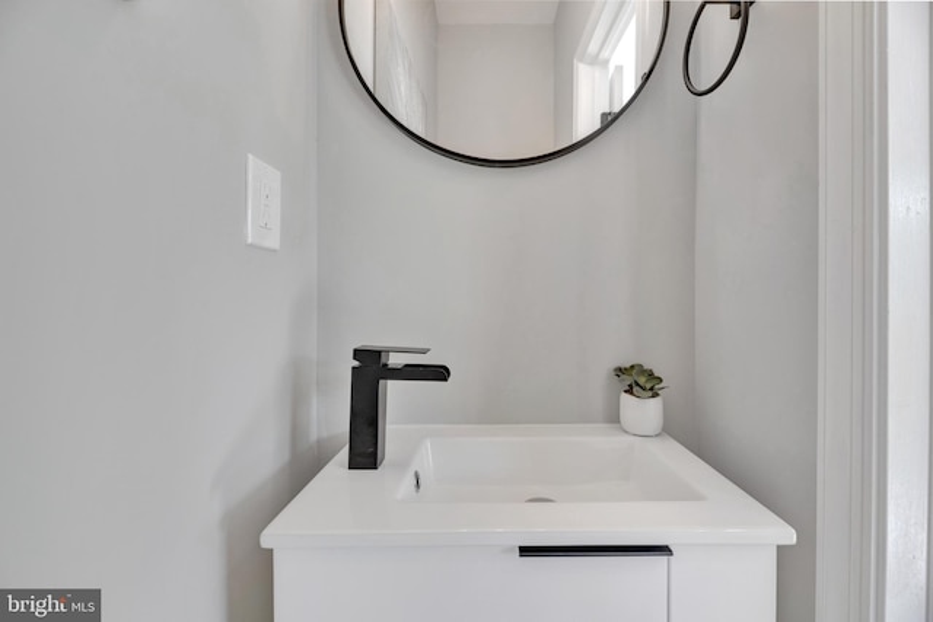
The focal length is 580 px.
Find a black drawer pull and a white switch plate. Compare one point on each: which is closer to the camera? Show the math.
Black drawer pull: pixel (594, 551), depth ≈ 52.4 cm
White switch plate: pixel (263, 204), depth ≈ 63.2 cm
Comparison: 52.4 < 63.2
Closer to the camera: black drawer pull
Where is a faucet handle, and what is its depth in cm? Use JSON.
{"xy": [382, 353], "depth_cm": 68.7}
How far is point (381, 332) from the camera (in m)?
0.840
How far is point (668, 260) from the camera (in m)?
0.850
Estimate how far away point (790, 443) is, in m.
0.637
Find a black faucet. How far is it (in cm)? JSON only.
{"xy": [375, 398], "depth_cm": 68.0}
